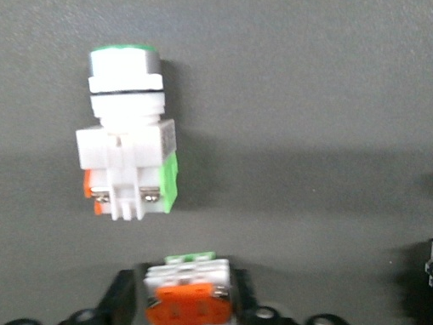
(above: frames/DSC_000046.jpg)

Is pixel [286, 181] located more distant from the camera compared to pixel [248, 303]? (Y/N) Y.
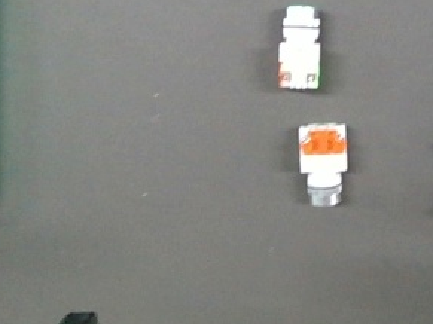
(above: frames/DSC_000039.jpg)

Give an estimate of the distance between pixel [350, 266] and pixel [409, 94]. 6.2 in.
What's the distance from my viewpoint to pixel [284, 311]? 20.3 in.
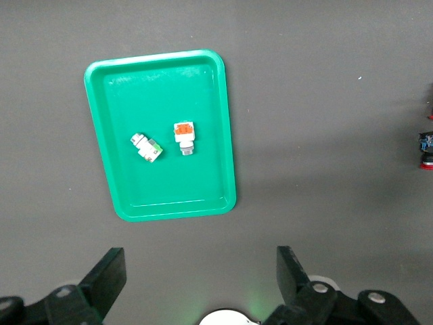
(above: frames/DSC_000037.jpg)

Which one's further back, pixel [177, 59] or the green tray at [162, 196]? The green tray at [162, 196].
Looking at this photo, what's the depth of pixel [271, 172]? 22.4 in.
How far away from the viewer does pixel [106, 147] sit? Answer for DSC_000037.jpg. 20.7 in.
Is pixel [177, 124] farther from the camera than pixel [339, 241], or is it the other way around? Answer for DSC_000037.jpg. Pixel [339, 241].
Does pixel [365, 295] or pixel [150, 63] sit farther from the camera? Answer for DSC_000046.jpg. Pixel [365, 295].
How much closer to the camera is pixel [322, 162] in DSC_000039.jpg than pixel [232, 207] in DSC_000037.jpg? 4.7 in.
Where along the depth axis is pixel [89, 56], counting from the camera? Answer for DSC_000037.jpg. 19.6 in.
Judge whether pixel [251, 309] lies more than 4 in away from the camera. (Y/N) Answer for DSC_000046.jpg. Y.
